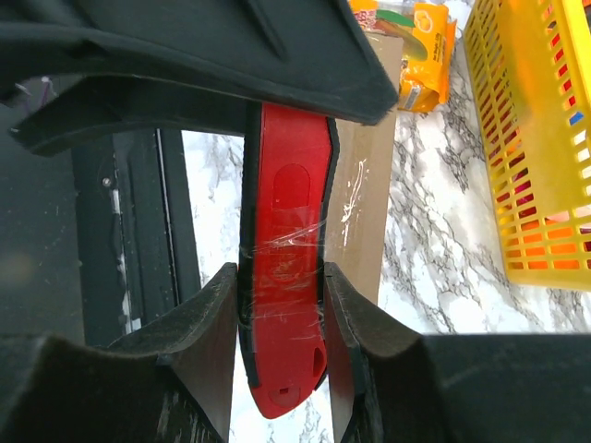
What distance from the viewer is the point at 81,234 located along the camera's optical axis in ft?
1.645

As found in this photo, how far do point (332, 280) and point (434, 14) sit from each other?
49.6 cm

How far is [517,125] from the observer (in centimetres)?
40.3

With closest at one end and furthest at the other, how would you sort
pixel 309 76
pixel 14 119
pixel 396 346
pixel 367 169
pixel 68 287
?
pixel 396 346, pixel 309 76, pixel 367 169, pixel 68 287, pixel 14 119

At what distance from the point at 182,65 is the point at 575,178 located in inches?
13.96

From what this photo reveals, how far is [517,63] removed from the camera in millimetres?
392

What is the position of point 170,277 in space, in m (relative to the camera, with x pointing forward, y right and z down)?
(0.489, -0.172, 0.073)

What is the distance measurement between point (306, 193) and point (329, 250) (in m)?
0.183

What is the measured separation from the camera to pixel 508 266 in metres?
0.456

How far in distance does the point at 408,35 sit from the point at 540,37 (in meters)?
0.167

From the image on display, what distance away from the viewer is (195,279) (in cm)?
48.8

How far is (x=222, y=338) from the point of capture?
0.330ft

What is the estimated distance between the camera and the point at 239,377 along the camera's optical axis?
457 mm

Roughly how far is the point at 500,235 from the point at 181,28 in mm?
492

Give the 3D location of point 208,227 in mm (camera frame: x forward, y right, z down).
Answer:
(501, -124, 6)

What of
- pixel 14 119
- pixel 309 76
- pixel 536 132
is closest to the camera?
pixel 309 76

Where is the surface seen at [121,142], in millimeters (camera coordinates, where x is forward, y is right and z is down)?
(530, -260, -119)

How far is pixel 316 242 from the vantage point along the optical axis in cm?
13.4

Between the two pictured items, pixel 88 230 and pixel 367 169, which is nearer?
pixel 367 169

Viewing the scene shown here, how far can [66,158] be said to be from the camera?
0.526 m

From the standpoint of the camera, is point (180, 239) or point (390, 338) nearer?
point (390, 338)

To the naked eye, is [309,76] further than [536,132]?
No

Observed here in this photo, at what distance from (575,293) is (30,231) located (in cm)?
74.5
